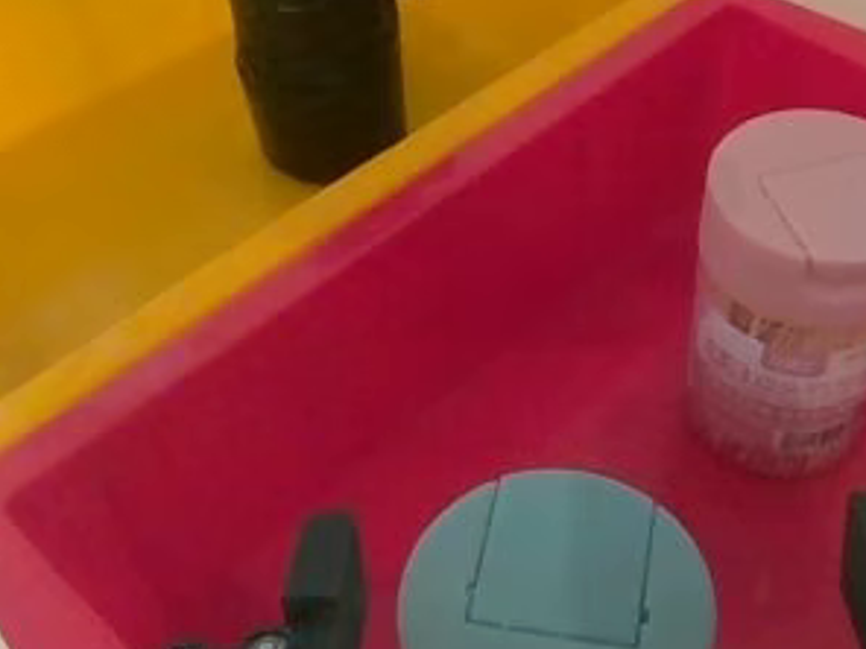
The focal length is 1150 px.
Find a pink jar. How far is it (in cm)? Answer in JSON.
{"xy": [823, 203], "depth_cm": 23.8}
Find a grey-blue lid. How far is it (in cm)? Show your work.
Location: (554, 612)
Edge pixels: (399, 630), (711, 609)
Span in the image = sqrt((711 - 399)^2 + (630 - 609)^2) = 313 px
True span ≈ 4.7 cm
Depth = focal length * true span / span in the image = 1150 * 4.7 / 313 = 17.3 cm
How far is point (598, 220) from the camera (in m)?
0.32
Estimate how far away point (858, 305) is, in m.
0.24
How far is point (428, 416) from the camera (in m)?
0.30
